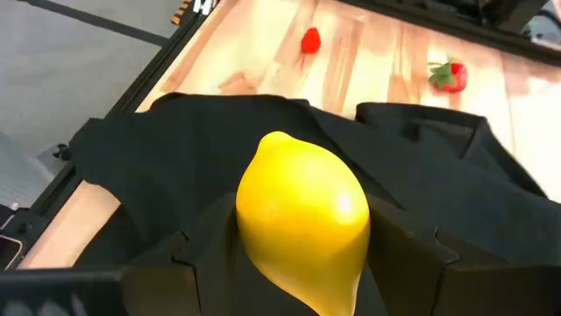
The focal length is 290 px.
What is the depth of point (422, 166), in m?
0.23
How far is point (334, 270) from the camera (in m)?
0.08
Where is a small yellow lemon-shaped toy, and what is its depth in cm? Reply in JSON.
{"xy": [301, 198], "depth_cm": 8.0}
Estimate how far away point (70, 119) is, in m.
1.21
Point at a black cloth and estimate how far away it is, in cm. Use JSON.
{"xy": [166, 156], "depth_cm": 21.1}
